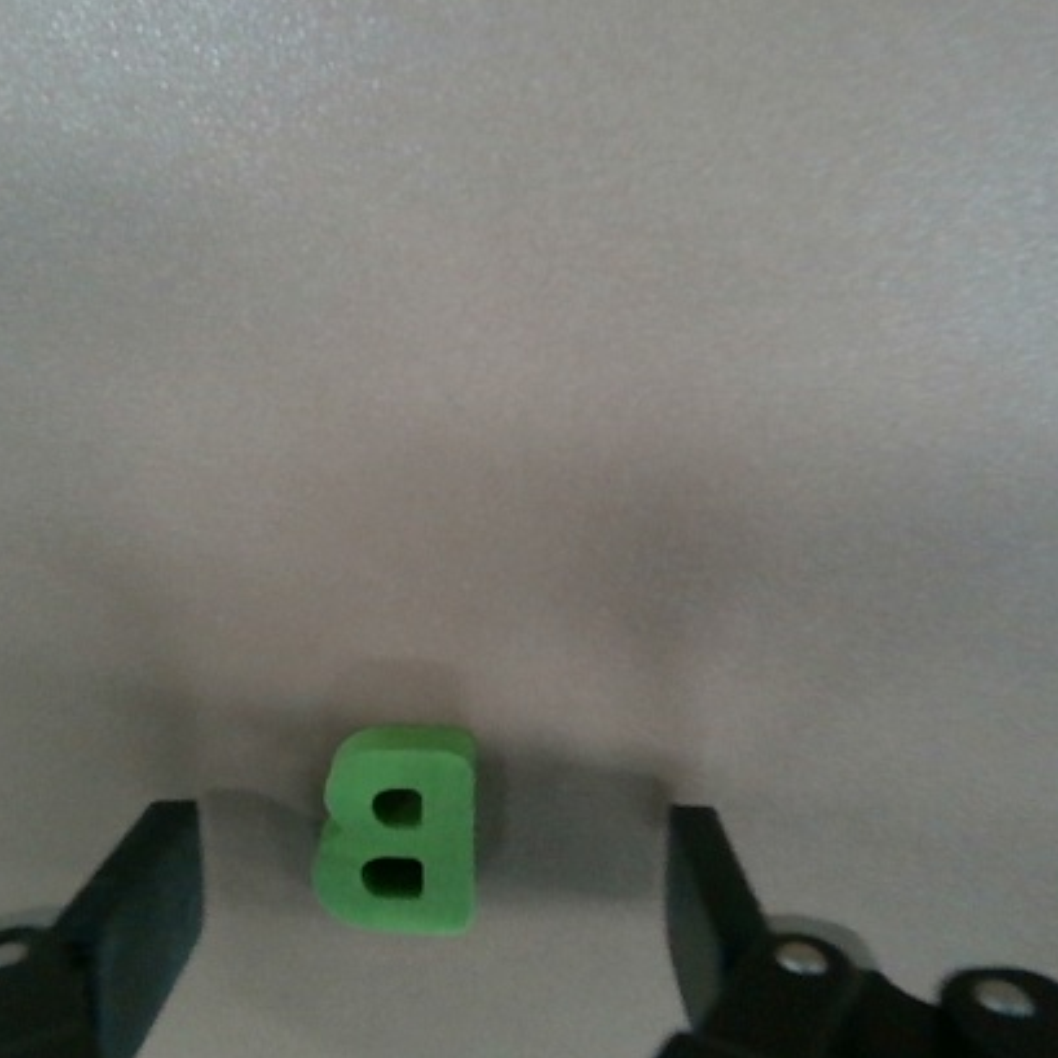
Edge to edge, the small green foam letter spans 22 mm.
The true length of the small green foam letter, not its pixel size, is 32 mm.
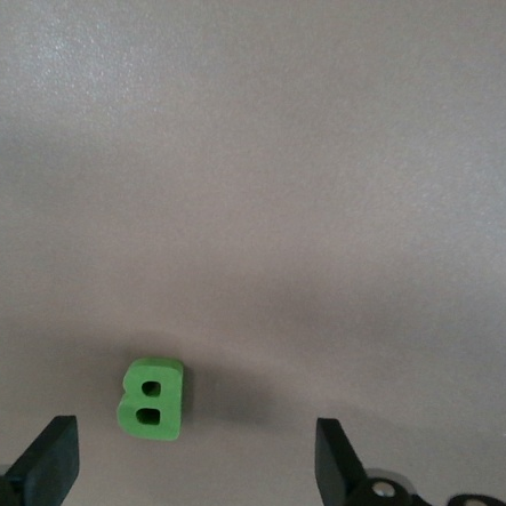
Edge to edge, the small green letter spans 22 mm.
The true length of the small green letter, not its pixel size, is 32 mm.
